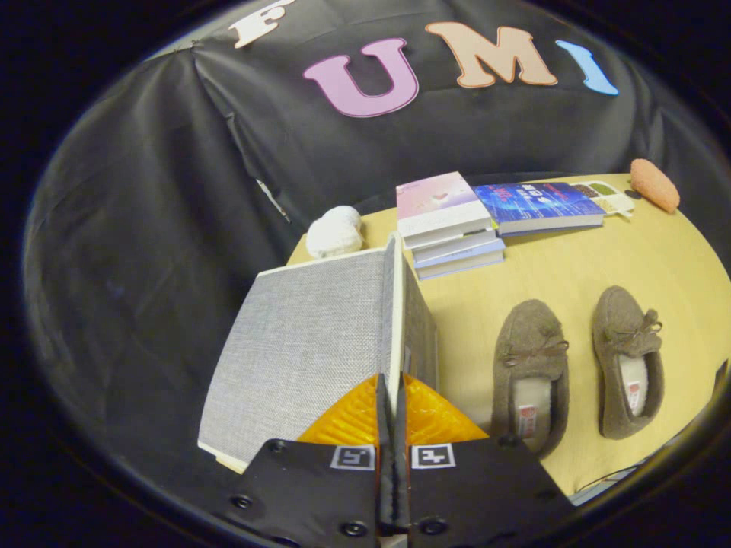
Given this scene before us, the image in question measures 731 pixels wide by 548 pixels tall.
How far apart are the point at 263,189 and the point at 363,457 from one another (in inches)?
37.07

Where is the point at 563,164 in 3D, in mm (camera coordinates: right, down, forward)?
(687, -469, 596)

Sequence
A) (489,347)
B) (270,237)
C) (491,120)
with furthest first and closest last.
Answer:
(270,237), (491,120), (489,347)

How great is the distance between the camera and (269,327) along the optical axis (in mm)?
244

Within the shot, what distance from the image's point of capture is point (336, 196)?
87.4 cm

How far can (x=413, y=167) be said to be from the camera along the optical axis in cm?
76.9

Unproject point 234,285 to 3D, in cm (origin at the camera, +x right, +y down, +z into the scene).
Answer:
(-39.8, 3.3, 68.1)

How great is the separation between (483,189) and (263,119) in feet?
2.46

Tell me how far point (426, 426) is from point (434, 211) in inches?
16.97

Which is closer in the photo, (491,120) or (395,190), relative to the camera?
(491,120)

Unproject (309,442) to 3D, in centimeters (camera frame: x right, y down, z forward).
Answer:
(-2.4, 7.2, 7.2)

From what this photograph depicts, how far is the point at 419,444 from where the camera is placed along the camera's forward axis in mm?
70

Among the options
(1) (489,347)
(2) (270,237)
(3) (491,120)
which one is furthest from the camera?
(2) (270,237)

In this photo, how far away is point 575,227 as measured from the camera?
37.2 cm

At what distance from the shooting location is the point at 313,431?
0.08 meters

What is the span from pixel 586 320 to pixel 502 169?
684 mm

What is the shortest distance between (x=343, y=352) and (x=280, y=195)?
844mm

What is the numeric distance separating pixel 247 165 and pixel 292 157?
171 mm

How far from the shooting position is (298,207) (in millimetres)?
911

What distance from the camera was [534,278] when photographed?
1.177 feet

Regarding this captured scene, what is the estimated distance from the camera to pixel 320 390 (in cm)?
17.7

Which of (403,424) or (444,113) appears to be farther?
(444,113)
